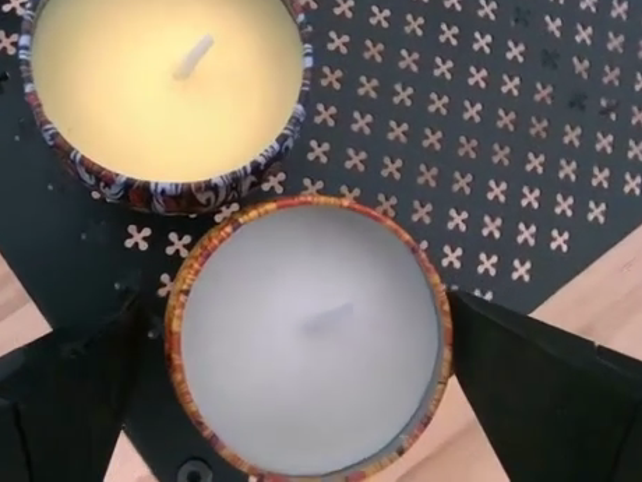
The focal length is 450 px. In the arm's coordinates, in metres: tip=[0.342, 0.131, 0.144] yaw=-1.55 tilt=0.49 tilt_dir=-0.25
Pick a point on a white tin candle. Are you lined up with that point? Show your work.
White tin candle: at (310, 334)
Going straight down, the gripper lands at: (299, 313)
Offset right in the picture ≈ 0.000 m
Offset up in the picture ≈ -0.004 m
Picture right, in the arm's axes = (cos(yaw), sin(yaw)) = (cos(-1.55), sin(-1.55)) = (0.021, -1.000)
Picture up, in the arm's axes = (-sin(yaw), cos(yaw)) = (1.000, 0.021)
Move = offset right × picture right + offset up × picture up = 0.000 × (0.021, -1.000) + (-0.004) × (1.000, 0.021) = (-0.004, 0.000) m
Goal = tip + move = (0.342, 0.131) + (-0.004, 0.000) = (0.338, 0.131) m
Length of the move = √((-0.004)² + 0.000²) = 0.004 m
Lined up (within 0.02 m)? 0.004 < 0.02, so yes
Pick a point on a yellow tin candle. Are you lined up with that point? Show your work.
Yellow tin candle: at (168, 69)
Going straight down, the gripper lands at: (299, 313)
Offset right in the picture ≈ -0.031 m
Offset up in the picture ≈ 0.053 m
Picture right, in the arm's axes = (cos(yaw), sin(yaw)) = (cos(-1.55), sin(-1.55)) = (0.021, -1.000)
Picture up, in the arm's axes = (-sin(yaw), cos(yaw)) = (1.000, 0.021)
Move = offset right × picture right + offset up × picture up = -0.031 × (0.021, -1.000) + 0.053 × (1.000, 0.021) = (0.052, 0.032) m
Goal = tip + move = (0.342, 0.131) + (0.052, 0.032) = (0.394, 0.163) m
Length of the move = √(0.052² + 0.032²) = 0.061 m
Lined up (within 0.02 m)? 0.061 ≥ 0.02, so no
